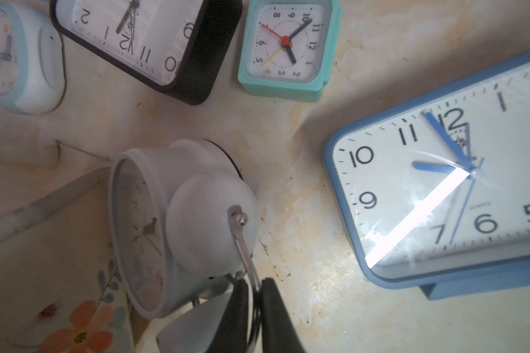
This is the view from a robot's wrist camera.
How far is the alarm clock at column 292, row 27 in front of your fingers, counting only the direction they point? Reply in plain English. 10 cm forward.
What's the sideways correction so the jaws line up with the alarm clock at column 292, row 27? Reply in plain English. My estimate is 3 cm to the right.
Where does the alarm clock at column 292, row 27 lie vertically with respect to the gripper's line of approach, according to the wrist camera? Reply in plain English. That's 11 cm up, gripper frame.
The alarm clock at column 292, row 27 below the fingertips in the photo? No.
